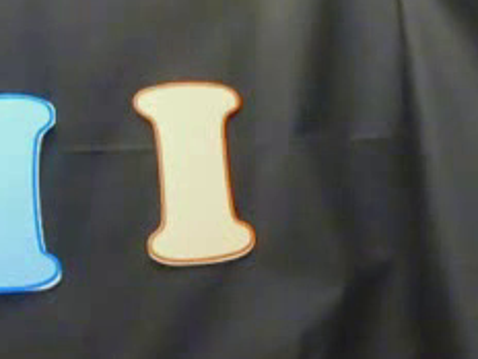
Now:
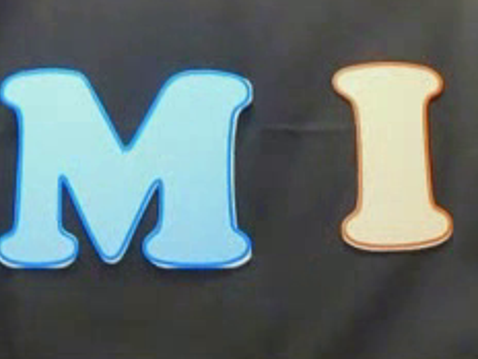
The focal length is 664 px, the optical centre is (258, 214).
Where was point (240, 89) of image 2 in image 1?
[43, 112]
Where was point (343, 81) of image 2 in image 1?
[143, 102]
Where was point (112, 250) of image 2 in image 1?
out of view
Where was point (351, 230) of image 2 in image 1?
[157, 246]
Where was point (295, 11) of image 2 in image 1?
[96, 33]
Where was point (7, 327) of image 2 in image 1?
out of view
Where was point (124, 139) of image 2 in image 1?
out of view
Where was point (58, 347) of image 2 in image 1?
out of view
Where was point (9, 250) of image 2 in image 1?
out of view
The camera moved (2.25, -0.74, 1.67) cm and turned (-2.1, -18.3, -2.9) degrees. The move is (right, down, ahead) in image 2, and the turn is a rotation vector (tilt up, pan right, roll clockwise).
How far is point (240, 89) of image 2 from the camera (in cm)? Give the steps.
In image 1: (43, 112)
Lens distortion: too large to triangulate
Depth by eye ~ 93.0 cm
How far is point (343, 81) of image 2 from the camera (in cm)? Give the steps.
In image 1: (143, 102)
Lens distortion: too large to triangulate
Depth by eye ~ 94.3 cm
